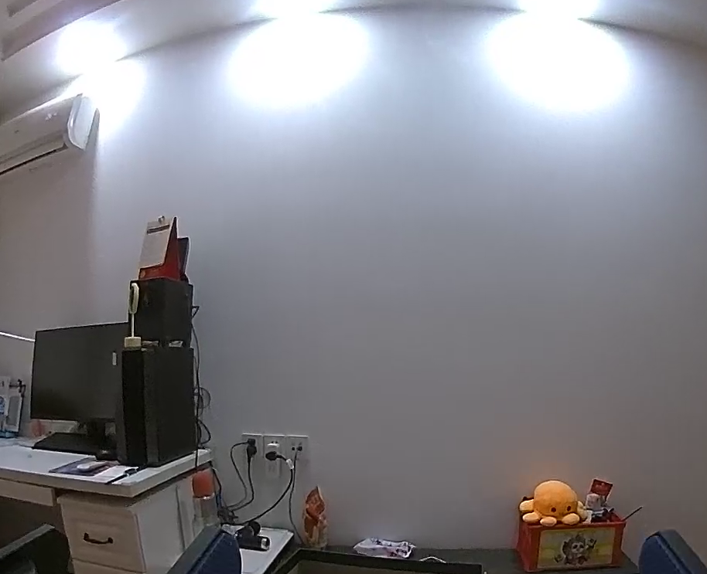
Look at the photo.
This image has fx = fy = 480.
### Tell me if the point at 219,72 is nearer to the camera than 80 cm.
no

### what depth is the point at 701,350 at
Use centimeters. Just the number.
137.5

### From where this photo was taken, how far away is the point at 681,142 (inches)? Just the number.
59.9

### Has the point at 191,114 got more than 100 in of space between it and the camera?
no

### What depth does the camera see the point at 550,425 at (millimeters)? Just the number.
1423

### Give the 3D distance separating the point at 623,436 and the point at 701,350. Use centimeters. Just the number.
45.2

